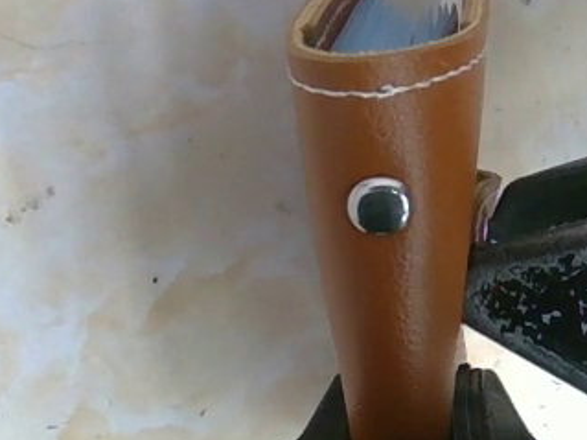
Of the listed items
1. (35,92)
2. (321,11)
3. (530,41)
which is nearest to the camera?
(321,11)

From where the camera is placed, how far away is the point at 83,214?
0.143m

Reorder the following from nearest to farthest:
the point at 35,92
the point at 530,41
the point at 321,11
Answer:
the point at 321,11
the point at 35,92
the point at 530,41

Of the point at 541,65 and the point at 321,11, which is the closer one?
the point at 321,11

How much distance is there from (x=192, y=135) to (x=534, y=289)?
67 millimetres

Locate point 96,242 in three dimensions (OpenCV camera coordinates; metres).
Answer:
(-0.033, 0.004, 0.145)

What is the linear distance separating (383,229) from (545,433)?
141mm

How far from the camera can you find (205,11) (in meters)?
0.143

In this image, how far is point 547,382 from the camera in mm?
197

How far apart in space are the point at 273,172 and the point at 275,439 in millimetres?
57

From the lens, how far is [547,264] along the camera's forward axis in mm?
112

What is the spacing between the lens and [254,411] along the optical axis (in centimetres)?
16.5

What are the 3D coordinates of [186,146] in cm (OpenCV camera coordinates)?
(-1.8, -1.3, 14.7)

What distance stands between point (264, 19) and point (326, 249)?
68mm

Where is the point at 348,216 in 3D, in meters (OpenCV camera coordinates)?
(0.006, 0.000, 0.086)

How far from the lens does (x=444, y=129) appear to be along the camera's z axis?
84 millimetres

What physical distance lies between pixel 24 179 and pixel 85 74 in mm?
20

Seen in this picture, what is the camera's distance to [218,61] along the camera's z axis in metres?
0.146

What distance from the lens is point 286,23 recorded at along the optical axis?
0.489 feet

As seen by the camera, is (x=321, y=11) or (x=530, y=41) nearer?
(x=321, y=11)

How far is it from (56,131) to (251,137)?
33 mm

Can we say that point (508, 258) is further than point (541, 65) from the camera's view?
No

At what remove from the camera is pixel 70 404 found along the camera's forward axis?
0.150 m
